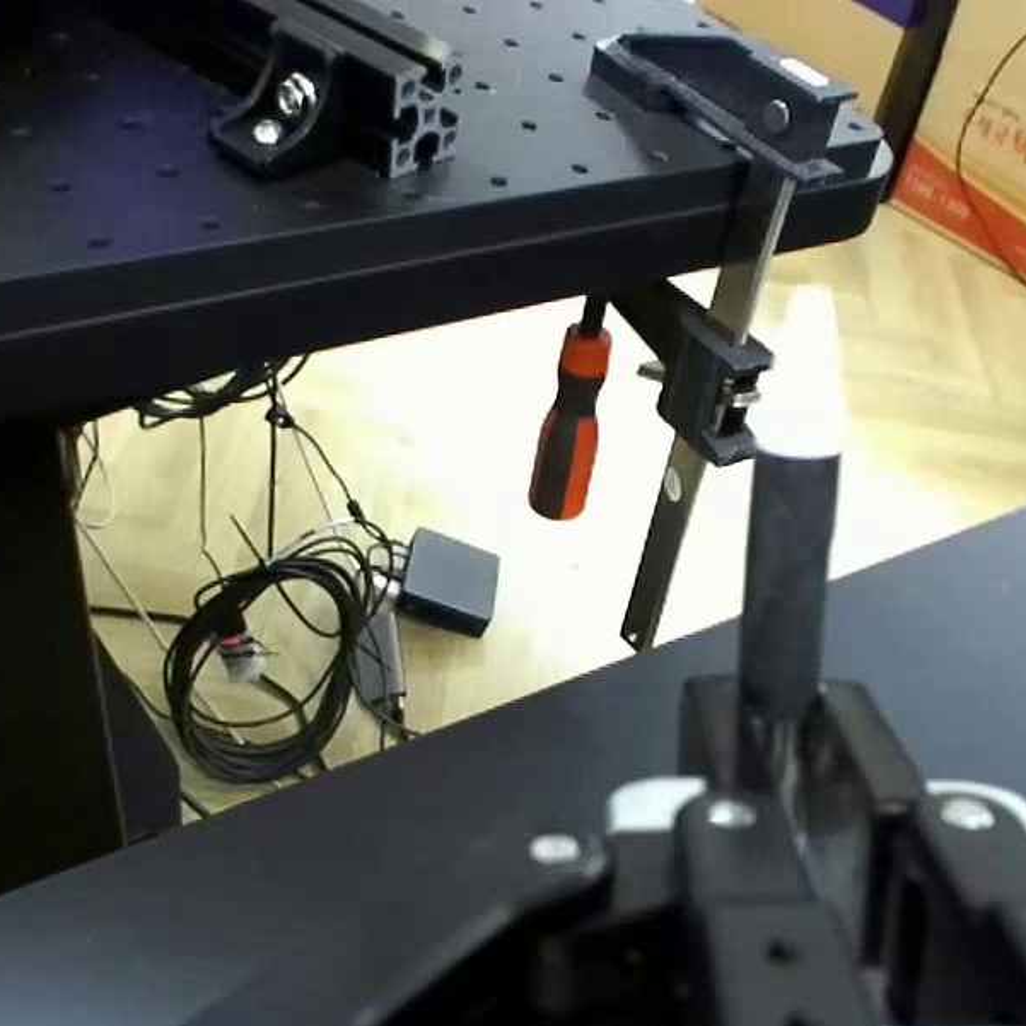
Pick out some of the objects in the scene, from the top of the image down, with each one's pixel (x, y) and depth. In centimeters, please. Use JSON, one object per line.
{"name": "black aluminum profile", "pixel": [318, 82], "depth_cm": 35.1}
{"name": "metal bar clamp", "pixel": [782, 115], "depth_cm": 42.5}
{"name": "coiled black cable", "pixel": [291, 743], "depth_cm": 129.0}

